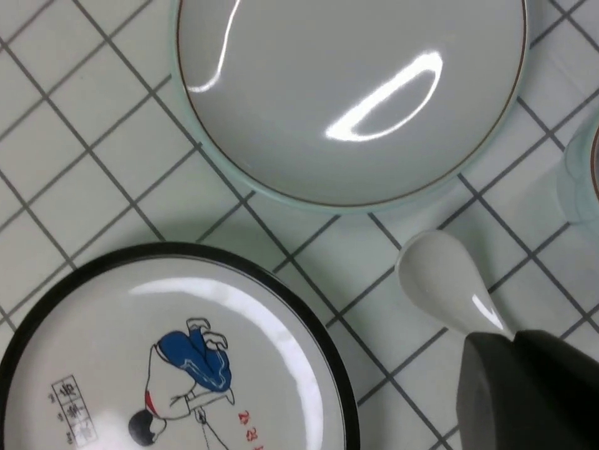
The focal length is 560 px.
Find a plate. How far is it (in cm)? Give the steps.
Pixel: (173, 355)
Opposite edges: (8, 346), (333, 346)
Size in pixels = 333 - 8 = 325 px
Physical size ~ 16.6 cm
Distance from the camera = focal length * physical size / size in pixels = 560 * 16.6 / 325 = 28.6 cm
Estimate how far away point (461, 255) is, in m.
0.276
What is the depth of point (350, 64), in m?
0.294
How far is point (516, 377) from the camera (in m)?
0.097
